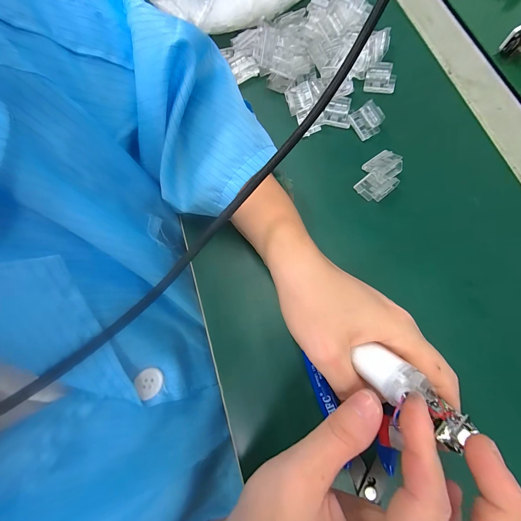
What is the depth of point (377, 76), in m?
0.241
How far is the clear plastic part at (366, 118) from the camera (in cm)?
23.6
